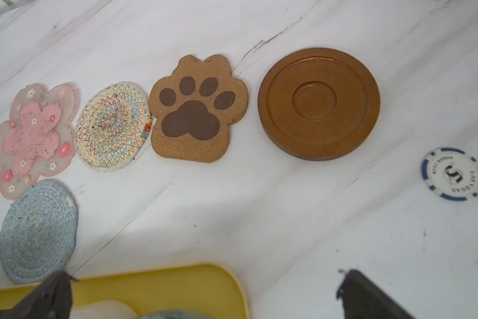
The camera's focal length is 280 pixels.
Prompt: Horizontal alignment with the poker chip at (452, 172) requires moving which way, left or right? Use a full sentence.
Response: With the gripper as reference, the poker chip at (452, 172) sits to the right.

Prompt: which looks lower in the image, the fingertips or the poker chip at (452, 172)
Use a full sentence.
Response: In the image, the fingertips appear lower than the poker chip at (452, 172).

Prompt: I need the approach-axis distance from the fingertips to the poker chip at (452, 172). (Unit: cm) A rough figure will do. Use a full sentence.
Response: Looking down the gripper's axis, the fingertips are behind the poker chip at (452, 172) by 12 centimetres.

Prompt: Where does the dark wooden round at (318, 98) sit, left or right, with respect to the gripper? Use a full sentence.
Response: Aligning the TCP with the dark wooden round at (318, 98) requires a shift to the right.

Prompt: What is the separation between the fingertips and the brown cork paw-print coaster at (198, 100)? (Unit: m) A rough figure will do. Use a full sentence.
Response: The distance separating the brown cork paw-print coaster at (198, 100) from the fingertips is 0.23 metres.

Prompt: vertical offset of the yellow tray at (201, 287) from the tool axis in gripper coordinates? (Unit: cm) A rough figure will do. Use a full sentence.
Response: The gripper's vertical error to the yellow tray at (201, 287), expressed in its own frame, is 14 centimetres down.

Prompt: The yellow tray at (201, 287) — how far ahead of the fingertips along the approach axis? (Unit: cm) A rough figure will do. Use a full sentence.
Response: Only counting the approach direction, the yellow tray at (201, 287) is forward of the fingertip plane by 10 centimetres.

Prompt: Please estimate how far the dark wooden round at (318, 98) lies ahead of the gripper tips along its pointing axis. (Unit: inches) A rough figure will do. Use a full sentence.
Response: The remaining forward travel before the fingers are even with the dark wooden round at (318, 98) is 7 inches.

